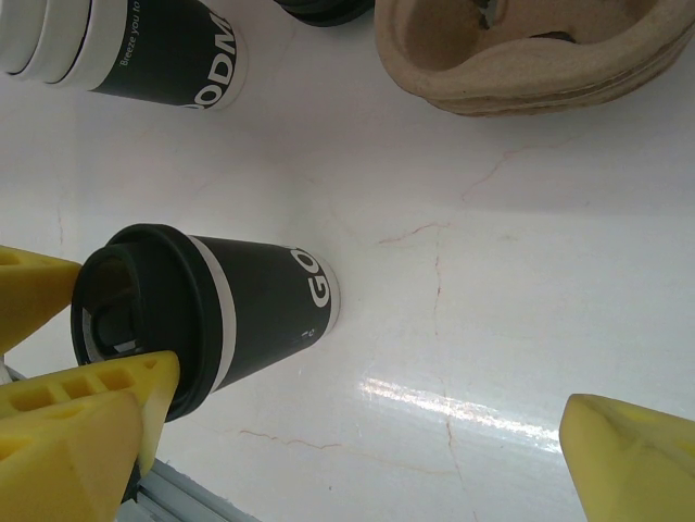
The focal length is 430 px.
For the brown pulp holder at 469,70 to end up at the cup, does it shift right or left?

left

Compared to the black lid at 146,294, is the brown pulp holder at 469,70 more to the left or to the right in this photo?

right

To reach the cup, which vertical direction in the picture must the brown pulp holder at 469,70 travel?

down

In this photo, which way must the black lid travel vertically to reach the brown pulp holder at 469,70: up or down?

up

